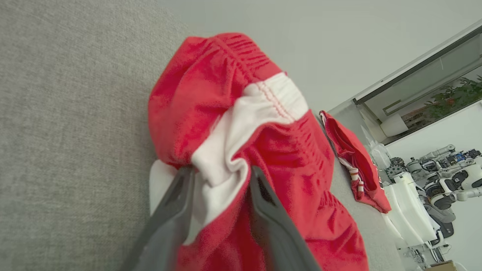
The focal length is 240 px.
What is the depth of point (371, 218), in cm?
39.8
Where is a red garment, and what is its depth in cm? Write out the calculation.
Location: (355, 158)
Edge pixels: (345, 166), (369, 155)
Apparent size = √((369 - 345)² + (166 - 155)²) = 26 px
Real size ≈ 4.2 cm
Depth = focal length × real size / apparent size = 240 × 4.2 / 26 = 38.8 cm
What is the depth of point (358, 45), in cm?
75.6
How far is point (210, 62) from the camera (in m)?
0.112
